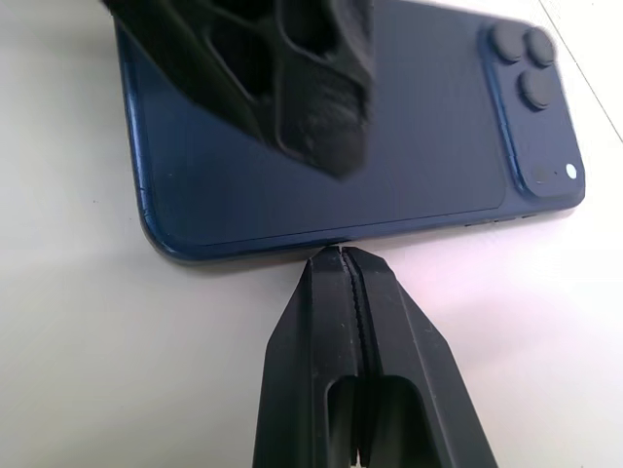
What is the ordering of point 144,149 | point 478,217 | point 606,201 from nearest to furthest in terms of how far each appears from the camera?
1. point 144,149
2. point 478,217
3. point 606,201

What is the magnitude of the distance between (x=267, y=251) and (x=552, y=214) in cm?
12.7

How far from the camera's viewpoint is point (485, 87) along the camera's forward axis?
0.443ft

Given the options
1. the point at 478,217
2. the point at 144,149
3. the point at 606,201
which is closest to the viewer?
the point at 144,149

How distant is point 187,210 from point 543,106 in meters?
0.136

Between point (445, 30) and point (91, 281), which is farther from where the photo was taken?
point (445, 30)

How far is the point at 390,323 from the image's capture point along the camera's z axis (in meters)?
0.065

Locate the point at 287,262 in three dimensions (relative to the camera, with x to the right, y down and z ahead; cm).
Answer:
(-0.5, 0.8, 10.0)

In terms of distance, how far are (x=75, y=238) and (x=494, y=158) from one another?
128 millimetres

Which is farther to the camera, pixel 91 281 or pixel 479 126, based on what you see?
pixel 479 126

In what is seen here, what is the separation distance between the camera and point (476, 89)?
13.2 cm

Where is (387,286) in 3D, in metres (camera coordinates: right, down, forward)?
(0.016, 0.010, 0.074)

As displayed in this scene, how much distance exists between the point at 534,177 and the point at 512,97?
3.1 centimetres

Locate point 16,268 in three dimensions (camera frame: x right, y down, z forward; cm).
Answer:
(-6.3, 0.8, 8.2)

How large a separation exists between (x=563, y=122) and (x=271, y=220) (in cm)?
12.9

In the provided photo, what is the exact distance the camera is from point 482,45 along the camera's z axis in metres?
0.132

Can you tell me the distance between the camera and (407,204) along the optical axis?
104mm

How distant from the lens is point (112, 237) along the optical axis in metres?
0.089

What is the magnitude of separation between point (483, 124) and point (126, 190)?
115mm

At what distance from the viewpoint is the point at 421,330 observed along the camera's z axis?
0.221 ft

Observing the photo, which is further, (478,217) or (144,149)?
(478,217)

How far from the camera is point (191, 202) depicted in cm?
8.6

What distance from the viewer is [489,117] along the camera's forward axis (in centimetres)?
13.3
